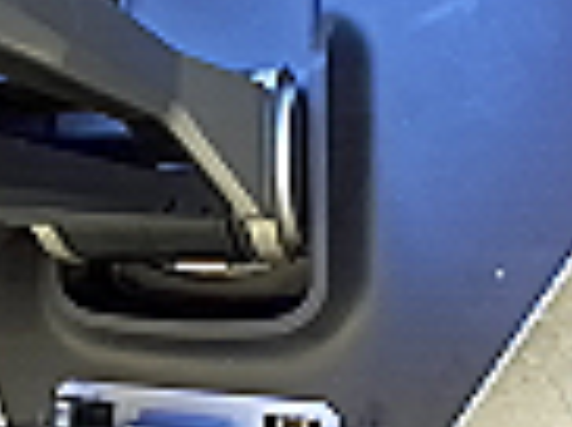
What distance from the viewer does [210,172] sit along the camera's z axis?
0.274m

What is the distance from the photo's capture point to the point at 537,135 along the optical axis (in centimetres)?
36.5

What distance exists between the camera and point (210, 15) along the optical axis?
1.523ft

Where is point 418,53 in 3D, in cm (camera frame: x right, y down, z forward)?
(8.5, -10.5, 38.6)

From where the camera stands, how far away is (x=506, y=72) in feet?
1.227

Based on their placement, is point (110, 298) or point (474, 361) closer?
point (474, 361)

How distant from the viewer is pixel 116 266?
457 millimetres

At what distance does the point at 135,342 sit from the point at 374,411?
0.586 ft

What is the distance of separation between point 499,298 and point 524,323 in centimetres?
2.0

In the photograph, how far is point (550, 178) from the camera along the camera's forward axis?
35.9cm

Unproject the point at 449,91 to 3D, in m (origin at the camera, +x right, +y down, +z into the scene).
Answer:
(0.103, -0.078, 0.378)

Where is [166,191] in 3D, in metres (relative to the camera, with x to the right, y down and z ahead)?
(-0.054, -0.010, 0.249)

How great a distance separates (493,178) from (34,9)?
29.2 centimetres

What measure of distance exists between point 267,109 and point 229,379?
19.1cm

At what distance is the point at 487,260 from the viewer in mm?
360

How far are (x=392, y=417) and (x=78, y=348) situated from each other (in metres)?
0.240

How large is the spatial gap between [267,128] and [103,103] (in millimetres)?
117

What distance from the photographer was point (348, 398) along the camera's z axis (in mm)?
368

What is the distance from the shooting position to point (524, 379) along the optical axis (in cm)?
62.3
